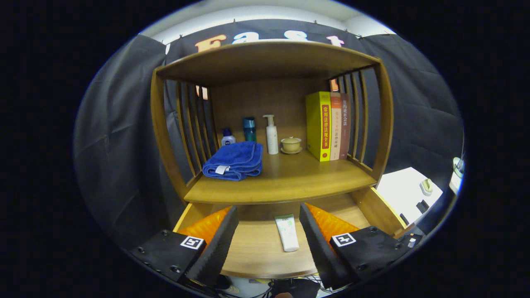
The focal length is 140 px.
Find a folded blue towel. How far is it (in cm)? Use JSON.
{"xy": [235, 159], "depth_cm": 40.0}
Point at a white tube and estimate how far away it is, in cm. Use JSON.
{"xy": [287, 232], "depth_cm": 29.6}
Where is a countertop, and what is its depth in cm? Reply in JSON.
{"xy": [286, 176], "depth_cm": 38.9}
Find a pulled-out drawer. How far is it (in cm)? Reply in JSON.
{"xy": [372, 209], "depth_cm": 26.4}
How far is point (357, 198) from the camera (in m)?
0.355
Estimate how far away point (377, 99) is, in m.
0.795
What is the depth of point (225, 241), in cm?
8.7
